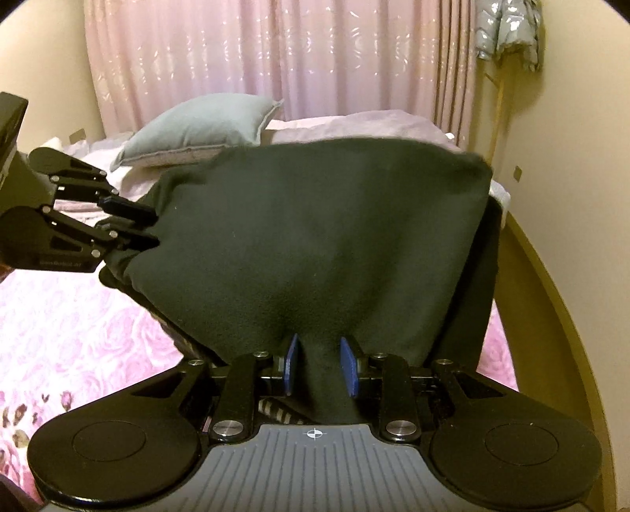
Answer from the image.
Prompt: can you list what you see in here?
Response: there's a bed with pink floral bedding, a pillow, a dark piece of fabric, pink curtains, a hanging silvery garment and some robot grippers.

Prompt: Next: depth of the spot at pixel (473, 110) minus depth of the spot at pixel (228, 133).
Response: 1.08 metres

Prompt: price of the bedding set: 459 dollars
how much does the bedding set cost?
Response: the bedding set costs 459 dollars.

Prompt: I need to know: is the spot at pixel (429, 95) nearer the camera than the grey pillow at (205, 130) is? (yes/no)
Response: No

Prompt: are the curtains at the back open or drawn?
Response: drawn shut

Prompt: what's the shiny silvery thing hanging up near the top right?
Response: it looks like a shiny silver puffy jacket.

